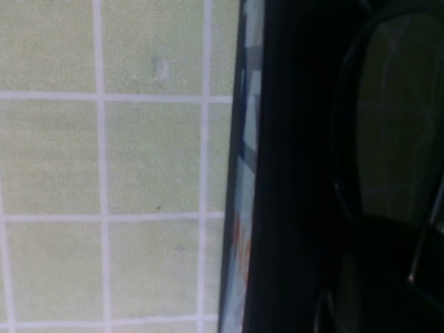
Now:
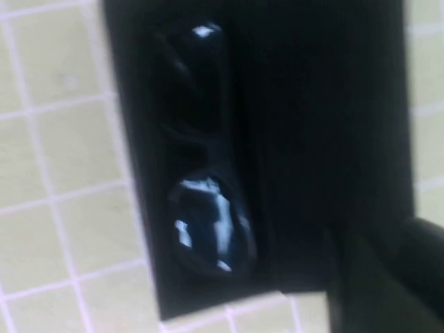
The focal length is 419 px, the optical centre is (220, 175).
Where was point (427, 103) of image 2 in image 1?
out of view
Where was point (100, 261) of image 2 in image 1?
[144, 305]
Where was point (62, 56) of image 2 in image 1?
[162, 33]
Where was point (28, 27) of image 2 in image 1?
out of view
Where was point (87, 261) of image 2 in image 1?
[128, 301]
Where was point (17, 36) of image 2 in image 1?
out of view
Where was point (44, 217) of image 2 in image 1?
[88, 237]
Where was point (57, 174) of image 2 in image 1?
[118, 187]
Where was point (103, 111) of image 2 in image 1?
[197, 118]
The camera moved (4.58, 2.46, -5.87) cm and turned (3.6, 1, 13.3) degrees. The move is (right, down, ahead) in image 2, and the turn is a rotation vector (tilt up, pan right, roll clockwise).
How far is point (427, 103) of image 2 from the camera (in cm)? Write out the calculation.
In image 1: out of view, so can't triangulate
Depth by eye ≈ 24.9 cm
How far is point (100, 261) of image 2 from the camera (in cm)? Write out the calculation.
In image 1: (144, 305)
Lens distortion: small
With the camera's turn undone = (144, 305) rotated by (-3.6, -1, -13.3) degrees = (171, 350)
Parallax in y = 350 - 261 = 89 px
Pixels from centre = 350 - 175 = 175 px
Depth = (focal length × move down - pixels from centre × move ahead) / parallax = (419 × 2.46 - 175 × (-5.87)) / 89 = (1030.74 - (-1027.25)) / 89 = 2057.99 / 89 = 23.1 cm
